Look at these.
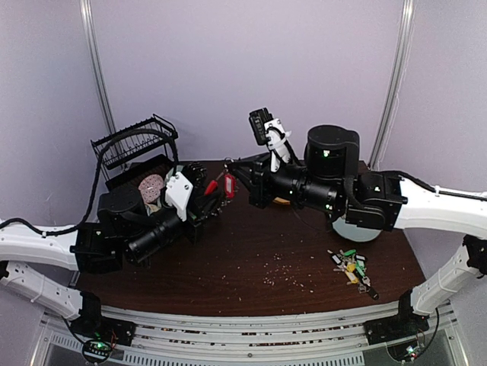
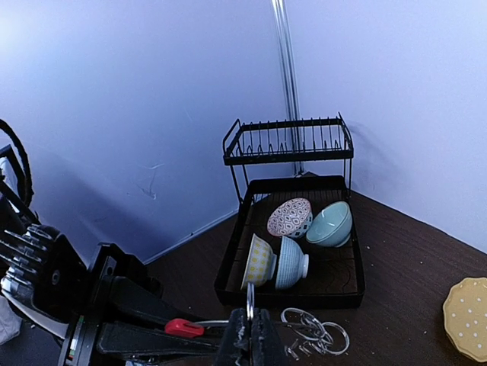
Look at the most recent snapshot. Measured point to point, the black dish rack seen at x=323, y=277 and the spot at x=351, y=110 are 44.8 centimetres apart.
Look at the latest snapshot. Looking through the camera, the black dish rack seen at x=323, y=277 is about 50.2 centimetres away.
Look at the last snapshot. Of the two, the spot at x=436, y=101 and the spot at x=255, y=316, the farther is the spot at x=436, y=101.
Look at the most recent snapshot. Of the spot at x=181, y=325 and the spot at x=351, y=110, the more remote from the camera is the spot at x=351, y=110.
